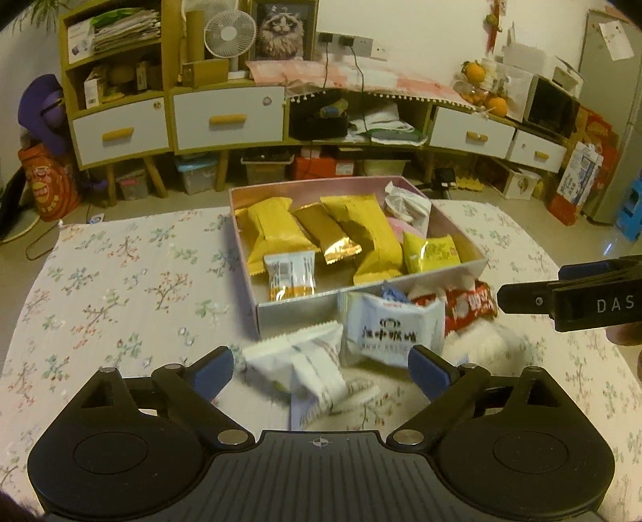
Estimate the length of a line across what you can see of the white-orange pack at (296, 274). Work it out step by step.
True size ≈ 4.2 cm
Endpoints: (269, 278), (313, 273)
Size in the image = sqrt((313 - 269)^2 + (278 - 273)^2) = 44 px
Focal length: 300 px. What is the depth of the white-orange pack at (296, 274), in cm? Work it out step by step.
Distance = focal length * true size / size in the image = 300 * 4.2 / 44 = 28.6 cm
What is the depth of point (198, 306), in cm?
27.6
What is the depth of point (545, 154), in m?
1.131
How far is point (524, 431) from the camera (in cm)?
5.2
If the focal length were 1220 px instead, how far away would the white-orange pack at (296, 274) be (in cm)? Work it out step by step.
Distance = focal length * true size / size in the image = 1220 * 4.2 / 44 = 116.5 cm
